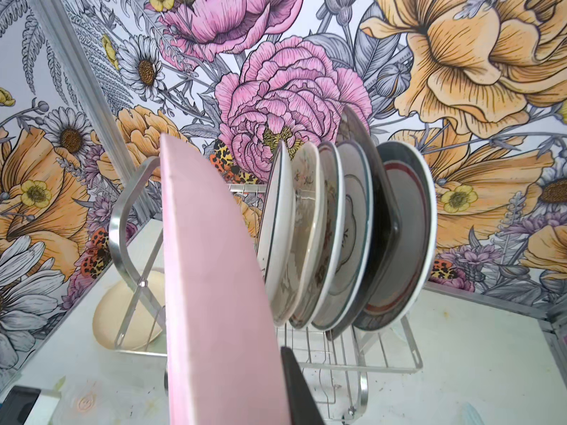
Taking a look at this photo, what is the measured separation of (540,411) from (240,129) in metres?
0.801

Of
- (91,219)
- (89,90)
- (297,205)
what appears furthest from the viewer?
(91,219)

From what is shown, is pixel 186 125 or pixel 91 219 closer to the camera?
pixel 186 125

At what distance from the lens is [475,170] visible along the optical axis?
0.485 m

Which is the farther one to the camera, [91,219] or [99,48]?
[91,219]

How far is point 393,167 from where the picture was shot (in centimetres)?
26.8

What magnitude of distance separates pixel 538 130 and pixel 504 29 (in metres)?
0.164

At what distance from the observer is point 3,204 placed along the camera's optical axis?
17.02 inches

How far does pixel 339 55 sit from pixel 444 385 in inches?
24.82

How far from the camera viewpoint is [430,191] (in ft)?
0.660

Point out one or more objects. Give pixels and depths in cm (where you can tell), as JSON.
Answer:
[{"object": "cream plate", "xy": [115, 324]}, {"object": "dish rack", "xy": [118, 221], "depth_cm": 23.4}, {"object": "pink plate", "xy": [215, 275]}]

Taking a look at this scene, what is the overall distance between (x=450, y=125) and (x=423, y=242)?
0.345 m

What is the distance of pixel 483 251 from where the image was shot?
592mm

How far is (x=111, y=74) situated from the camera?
539 mm

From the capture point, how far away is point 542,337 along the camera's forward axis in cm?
59.0

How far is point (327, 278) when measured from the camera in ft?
0.641

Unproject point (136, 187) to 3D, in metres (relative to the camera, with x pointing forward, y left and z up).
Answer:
(0.263, 0.172, 0.027)

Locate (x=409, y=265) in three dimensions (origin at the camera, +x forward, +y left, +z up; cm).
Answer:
(21.7, -10.9, -4.4)
